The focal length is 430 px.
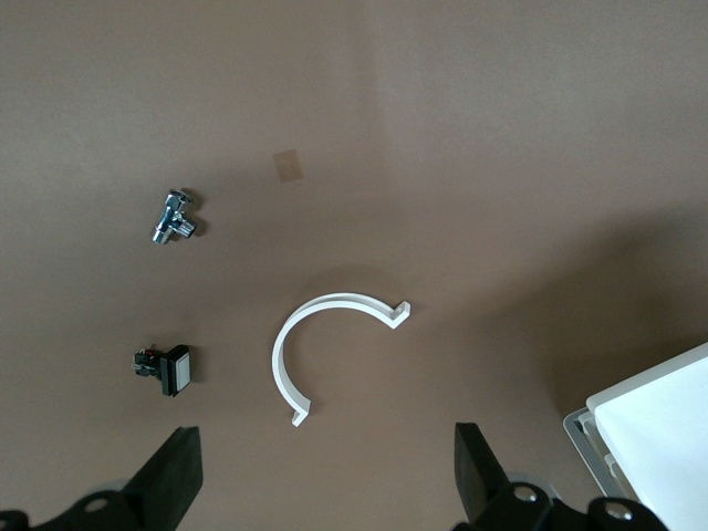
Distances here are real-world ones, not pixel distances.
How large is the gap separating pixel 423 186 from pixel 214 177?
212 mm

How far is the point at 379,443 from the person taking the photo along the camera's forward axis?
0.531 meters

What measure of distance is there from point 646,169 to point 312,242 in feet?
1.115

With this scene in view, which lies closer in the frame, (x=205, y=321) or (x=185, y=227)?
(x=185, y=227)

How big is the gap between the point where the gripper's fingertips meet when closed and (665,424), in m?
0.227

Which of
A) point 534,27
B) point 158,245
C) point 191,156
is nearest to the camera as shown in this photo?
point 534,27

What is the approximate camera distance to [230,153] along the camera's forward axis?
1.402 feet

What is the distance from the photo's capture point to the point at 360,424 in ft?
1.717

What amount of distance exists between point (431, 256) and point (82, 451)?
1.692ft

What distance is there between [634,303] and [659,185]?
0.415ft

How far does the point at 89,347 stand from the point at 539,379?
1.741ft

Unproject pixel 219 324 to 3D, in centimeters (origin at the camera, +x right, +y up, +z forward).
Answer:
(-15.7, -6.2, 48.9)

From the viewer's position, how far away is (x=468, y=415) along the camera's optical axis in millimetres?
513

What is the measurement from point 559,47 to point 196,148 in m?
0.356

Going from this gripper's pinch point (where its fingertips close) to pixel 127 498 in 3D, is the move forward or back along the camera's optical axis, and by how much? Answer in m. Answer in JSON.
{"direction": "back", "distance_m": 0.054}

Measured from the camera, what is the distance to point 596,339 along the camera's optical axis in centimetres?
47.4

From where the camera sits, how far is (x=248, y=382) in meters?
0.511

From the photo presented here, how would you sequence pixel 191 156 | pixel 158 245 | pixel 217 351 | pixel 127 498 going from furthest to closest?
pixel 217 351, pixel 158 245, pixel 191 156, pixel 127 498

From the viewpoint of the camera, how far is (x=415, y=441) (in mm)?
528

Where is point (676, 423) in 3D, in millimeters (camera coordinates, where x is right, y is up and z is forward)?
(198, -95, 264)

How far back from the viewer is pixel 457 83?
39.9 centimetres

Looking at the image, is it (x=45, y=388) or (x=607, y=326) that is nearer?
(x=607, y=326)

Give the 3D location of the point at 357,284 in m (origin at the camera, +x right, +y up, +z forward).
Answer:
(0.000, -0.016, 0.466)

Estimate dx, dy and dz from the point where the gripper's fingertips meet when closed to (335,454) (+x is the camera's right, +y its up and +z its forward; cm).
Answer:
(-1.7, -17.0, 37.5)

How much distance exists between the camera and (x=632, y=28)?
37.9 cm

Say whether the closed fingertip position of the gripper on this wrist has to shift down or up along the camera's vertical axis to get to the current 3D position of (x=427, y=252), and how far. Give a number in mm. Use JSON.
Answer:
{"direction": "up", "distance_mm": 81}

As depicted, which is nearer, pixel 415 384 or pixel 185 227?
pixel 185 227
